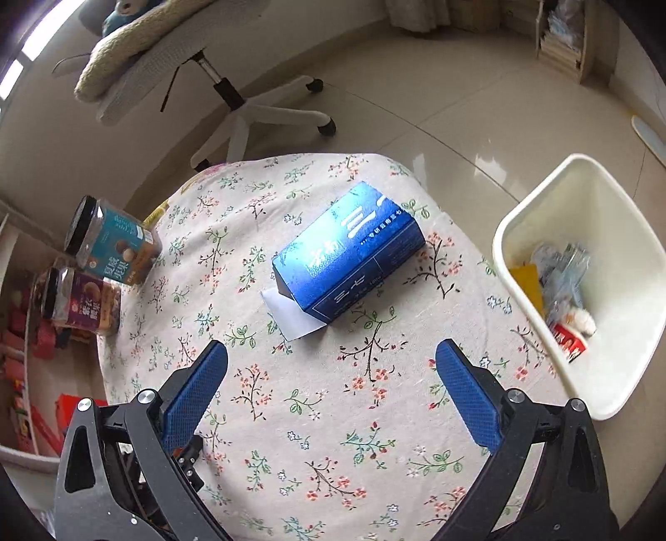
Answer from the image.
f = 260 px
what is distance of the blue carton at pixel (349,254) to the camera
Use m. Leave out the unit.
0.186

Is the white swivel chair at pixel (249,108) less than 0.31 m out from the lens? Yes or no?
no

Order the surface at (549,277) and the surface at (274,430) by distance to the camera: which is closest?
surface at (274,430)

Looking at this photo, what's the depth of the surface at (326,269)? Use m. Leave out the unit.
0.188

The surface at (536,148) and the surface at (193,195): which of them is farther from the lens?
surface at (536,148)

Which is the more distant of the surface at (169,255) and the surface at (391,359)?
surface at (169,255)

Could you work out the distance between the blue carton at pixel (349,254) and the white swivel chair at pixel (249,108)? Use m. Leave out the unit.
0.721

